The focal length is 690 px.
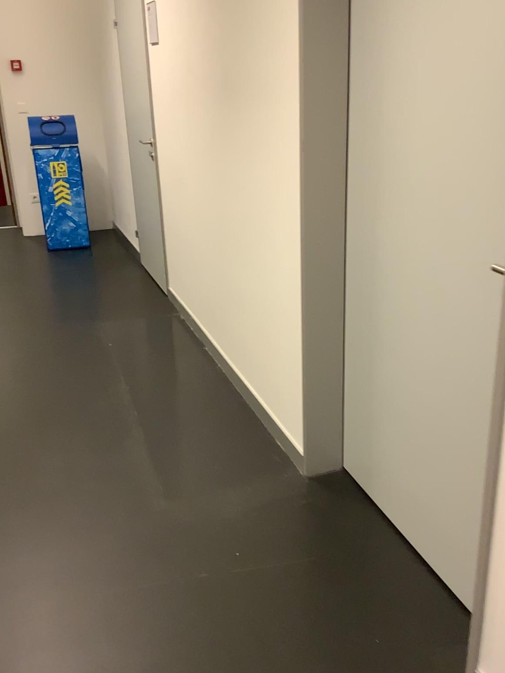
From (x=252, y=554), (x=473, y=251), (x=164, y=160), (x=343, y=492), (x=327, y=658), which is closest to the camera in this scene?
(x=473, y=251)

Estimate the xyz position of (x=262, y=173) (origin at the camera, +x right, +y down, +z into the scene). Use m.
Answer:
(0.03, -0.60, 2.56)

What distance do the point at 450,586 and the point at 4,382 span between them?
7.86ft

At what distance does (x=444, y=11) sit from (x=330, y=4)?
1.74ft

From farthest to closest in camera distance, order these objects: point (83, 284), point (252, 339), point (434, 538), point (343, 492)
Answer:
point (83, 284) → point (252, 339) → point (343, 492) → point (434, 538)

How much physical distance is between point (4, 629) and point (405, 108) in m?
1.80

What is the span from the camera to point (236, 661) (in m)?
1.81

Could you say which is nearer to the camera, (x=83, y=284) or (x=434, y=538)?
(x=434, y=538)

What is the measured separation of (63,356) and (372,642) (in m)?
2.46

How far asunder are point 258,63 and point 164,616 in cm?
183

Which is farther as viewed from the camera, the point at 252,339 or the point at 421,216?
the point at 252,339

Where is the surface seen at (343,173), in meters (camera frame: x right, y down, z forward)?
(0.29, -0.53, 2.22)

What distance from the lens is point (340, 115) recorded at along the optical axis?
215 cm

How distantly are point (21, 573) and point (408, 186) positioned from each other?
1.63 meters

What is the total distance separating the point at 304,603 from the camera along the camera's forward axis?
6.54ft

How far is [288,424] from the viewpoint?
2713 millimetres

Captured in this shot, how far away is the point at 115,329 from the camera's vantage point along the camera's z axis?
414 cm

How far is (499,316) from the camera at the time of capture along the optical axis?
153 centimetres

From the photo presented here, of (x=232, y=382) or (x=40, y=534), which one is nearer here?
(x=40, y=534)

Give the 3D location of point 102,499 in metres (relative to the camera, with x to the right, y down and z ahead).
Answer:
(-0.54, 0.58, 2.51)

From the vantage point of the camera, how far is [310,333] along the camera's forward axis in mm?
2441

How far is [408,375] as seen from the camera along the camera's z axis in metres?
2.05

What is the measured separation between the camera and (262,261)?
271 centimetres
